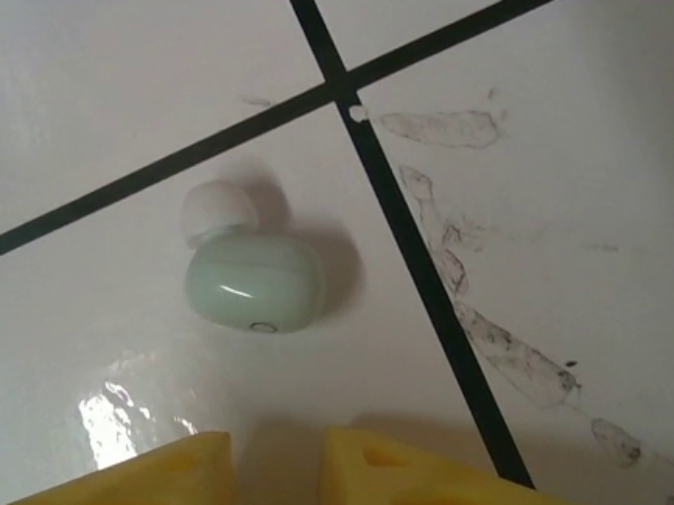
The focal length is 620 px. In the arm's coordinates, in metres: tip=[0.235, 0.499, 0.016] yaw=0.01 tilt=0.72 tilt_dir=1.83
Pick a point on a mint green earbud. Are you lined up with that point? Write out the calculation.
Mint green earbud: pixel (256, 279)
Spot straight below the gripper: (285, 460)
Error right in the image ≈ -0.001 m
Error up in the image ≈ 0.027 m
Image right, in the arm's axes = (cos(yaw), sin(yaw)) = (cos(0.01), sin(0.01)) = (1.000, 0.010)
Image up, in the arm's axes = (-sin(yaw), cos(yaw)) = (-0.010, 1.000)
Move = error right × image right + error up × image up = -0.001 × (1.000, 0.010) + 0.027 × (-0.010, 1.000) = (-0.001, 0.027) m
Goal = tip + move = (0.235, 0.499) + (-0.001, 0.027) = (0.234, 0.526) m
Length of the move = √((-0.001)² + 0.027²) = 0.027 m
Lined up (within 0.02 m)? 0.027 ≥ 0.02, so no
